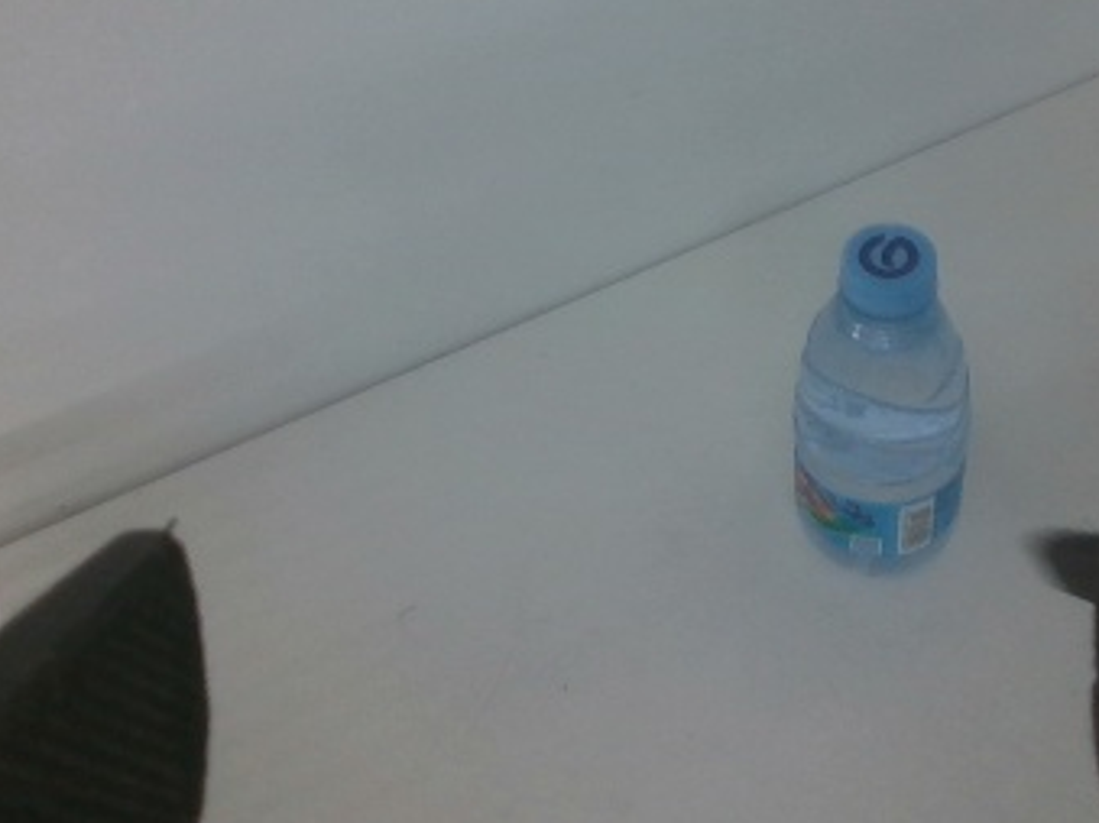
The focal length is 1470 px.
Find the depth of the bottle. Report lengths in cm. Number only.

49.6

What's the grasp width for the bottle (cm)? Number only.

6.0

